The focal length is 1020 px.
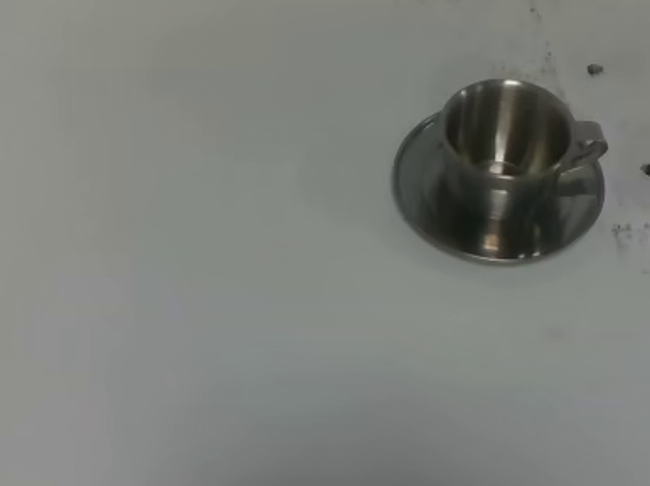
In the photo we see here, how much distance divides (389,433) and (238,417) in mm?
57

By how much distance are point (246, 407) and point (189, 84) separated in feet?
0.58

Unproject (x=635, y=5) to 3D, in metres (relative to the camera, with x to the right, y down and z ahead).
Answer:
(0.158, -0.120, 0.522)

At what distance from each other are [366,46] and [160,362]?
0.647 feet

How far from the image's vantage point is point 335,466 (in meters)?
0.37

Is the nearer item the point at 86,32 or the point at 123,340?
the point at 123,340

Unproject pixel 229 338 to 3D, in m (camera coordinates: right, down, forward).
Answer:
(-0.037, 0.038, 0.404)

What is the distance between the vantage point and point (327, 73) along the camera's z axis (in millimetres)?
495

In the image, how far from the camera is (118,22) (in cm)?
51.7

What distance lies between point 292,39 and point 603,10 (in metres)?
0.16

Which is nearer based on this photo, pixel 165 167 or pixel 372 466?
pixel 372 466

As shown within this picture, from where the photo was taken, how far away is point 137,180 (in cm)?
45.5

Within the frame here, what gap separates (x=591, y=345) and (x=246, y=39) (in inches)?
9.01

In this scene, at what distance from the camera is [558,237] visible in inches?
16.67

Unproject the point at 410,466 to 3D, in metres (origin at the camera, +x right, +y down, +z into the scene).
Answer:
(0.031, 0.082, 0.368)

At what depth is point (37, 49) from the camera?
1.661 ft

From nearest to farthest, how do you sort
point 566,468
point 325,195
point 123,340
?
point 566,468, point 123,340, point 325,195

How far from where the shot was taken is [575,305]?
0.41 metres

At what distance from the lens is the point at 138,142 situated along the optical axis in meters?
0.47

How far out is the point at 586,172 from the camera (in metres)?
0.44

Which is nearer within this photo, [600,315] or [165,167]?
[600,315]

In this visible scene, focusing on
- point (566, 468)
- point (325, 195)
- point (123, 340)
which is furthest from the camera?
point (325, 195)

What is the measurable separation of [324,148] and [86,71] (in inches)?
4.77
